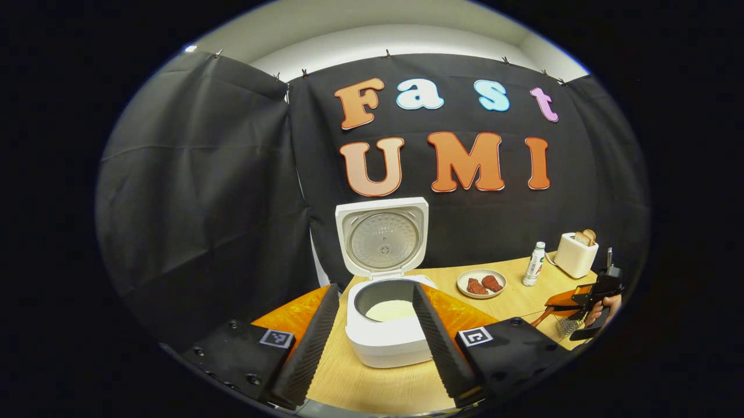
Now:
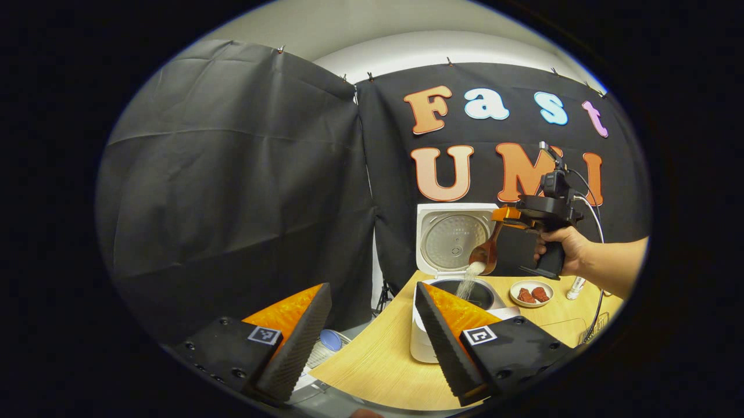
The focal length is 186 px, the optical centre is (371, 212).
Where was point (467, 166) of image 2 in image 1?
[397, 159]
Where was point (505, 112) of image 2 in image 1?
[440, 101]
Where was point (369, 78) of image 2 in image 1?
[303, 75]
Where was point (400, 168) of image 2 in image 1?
[331, 165]
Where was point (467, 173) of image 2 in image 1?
[398, 166]
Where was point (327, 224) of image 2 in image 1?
[257, 233]
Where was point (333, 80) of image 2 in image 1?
[264, 80]
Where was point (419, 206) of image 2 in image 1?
[338, 208]
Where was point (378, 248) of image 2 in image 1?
[318, 250]
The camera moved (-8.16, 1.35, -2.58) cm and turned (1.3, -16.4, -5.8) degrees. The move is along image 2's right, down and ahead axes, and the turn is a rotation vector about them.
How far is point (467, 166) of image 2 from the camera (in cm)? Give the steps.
In image 1: (397, 159)
Lens distortion: too large to triangulate
Depth by eye: about 78.5 cm
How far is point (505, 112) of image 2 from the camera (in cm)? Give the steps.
In image 1: (440, 101)
Lens distortion: too large to triangulate
Depth by eye: about 59.7 cm
